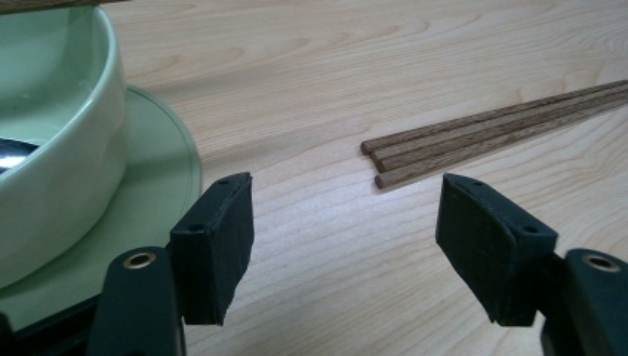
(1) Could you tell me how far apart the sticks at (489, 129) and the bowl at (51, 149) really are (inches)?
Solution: About 8.4 in
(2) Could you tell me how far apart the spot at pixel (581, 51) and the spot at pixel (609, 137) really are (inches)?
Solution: About 4.5 in
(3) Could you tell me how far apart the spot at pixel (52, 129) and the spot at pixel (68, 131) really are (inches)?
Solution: About 3.6 in
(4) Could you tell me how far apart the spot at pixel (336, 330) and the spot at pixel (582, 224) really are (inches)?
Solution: About 5.9 in
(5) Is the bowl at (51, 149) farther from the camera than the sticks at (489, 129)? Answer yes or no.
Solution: No
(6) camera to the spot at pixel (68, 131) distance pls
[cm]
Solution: About 7.8 cm
